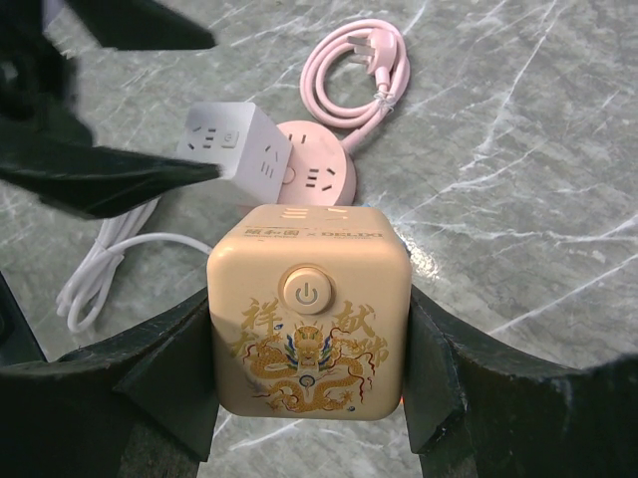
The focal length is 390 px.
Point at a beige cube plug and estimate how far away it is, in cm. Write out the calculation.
Location: (309, 281)
Opposite edges: (210, 310), (407, 314)
Span in the image = √((407 - 210)² + (314 - 310)²) = 197 px
True span ≈ 5.4 cm
Depth = focal length · true span / span in the image = 390 · 5.4 / 197 = 10.7 cm
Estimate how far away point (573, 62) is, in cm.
29.6
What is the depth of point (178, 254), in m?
0.368
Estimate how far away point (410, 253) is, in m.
0.298
